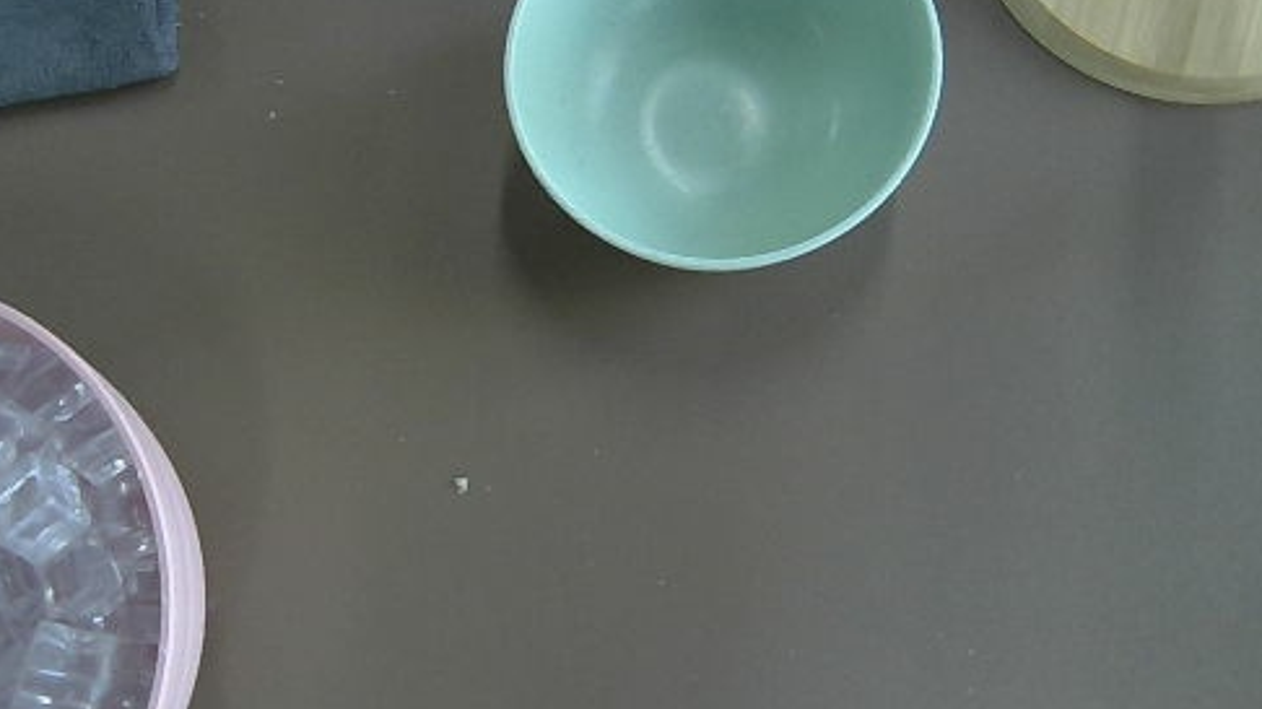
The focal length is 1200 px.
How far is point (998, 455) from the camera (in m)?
0.393
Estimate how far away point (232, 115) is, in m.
0.456
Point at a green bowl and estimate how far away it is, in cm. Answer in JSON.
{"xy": [720, 61], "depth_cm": 41.8}
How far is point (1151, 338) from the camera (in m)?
0.393
